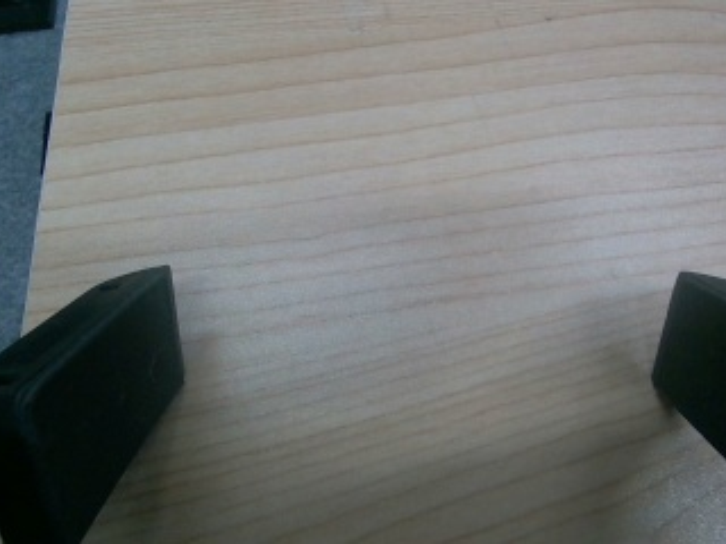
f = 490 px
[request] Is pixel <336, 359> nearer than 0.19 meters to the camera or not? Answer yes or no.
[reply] yes
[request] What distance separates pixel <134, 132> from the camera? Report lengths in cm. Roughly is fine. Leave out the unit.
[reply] 12
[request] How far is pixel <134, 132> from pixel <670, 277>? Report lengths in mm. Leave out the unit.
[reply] 136
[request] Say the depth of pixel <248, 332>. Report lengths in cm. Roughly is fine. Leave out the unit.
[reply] 11
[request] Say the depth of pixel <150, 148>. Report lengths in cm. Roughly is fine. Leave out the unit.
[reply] 12
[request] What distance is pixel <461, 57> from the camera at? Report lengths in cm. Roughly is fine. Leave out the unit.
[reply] 14
